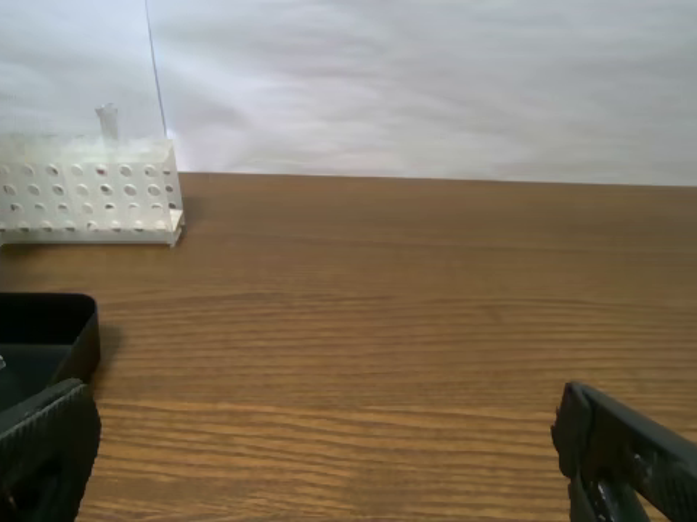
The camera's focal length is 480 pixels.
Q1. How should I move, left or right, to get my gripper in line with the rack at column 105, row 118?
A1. left

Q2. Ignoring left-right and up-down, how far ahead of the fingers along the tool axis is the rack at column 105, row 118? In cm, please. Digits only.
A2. 35.5

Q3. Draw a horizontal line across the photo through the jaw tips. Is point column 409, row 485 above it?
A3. no

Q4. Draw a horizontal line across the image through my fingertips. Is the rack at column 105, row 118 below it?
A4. no

